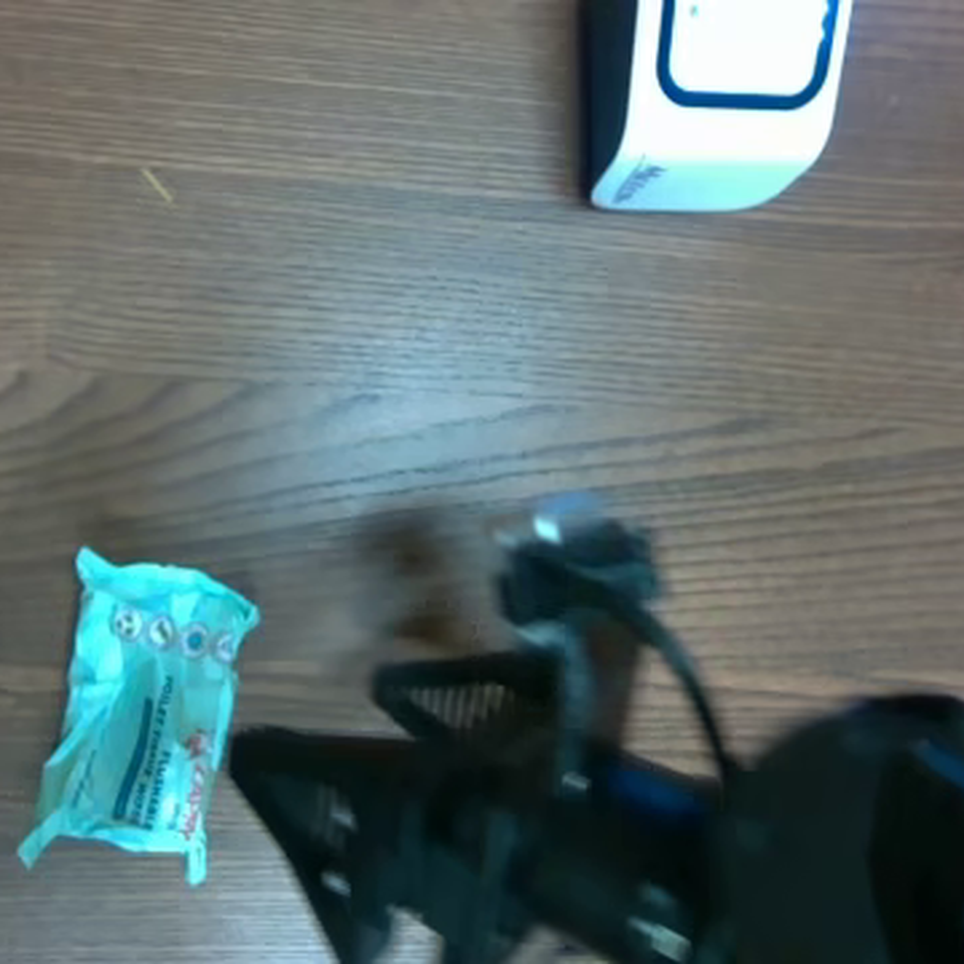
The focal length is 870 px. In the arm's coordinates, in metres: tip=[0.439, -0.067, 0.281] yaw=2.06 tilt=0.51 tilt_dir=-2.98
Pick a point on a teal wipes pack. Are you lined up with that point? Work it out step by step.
Teal wipes pack: at (164, 619)
Going straight down, the gripper lands at: (279, 575)
Error right in the image ≈ -0.046 m
Error up in the image ≈ -0.016 m
Image right, in the arm's axes = (cos(yaw), sin(yaw)) = (cos(2.06), sin(2.06)) = (-0.470, 0.883)
Image up, in the arm's axes = (-sin(yaw), cos(yaw)) = (-0.883, -0.470)
Move = error right × image right + error up × image up = -0.046 × (-0.470, 0.883) + (-0.016) × (-0.883, -0.470) = (0.036, -0.033) m
New position = tip + move = (0.439, -0.067) + (0.036, -0.033) = (0.475, -0.100) m
Length of the move = √(0.036² + (-0.033)²) = 0.049 m
Lined up (within 0.02 m)? 0.049 ≥ 0.02, so no
